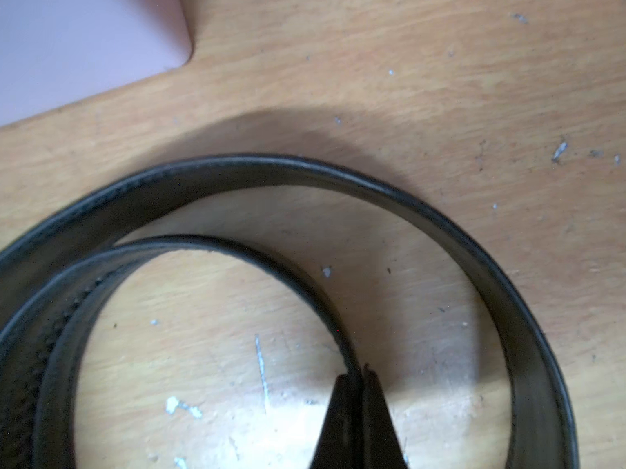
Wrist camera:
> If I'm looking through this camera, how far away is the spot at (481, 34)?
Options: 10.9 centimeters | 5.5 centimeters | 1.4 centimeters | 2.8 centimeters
10.9 centimeters
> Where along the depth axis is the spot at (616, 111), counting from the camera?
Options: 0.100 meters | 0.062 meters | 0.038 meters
0.100 meters
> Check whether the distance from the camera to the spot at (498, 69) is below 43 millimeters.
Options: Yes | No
No
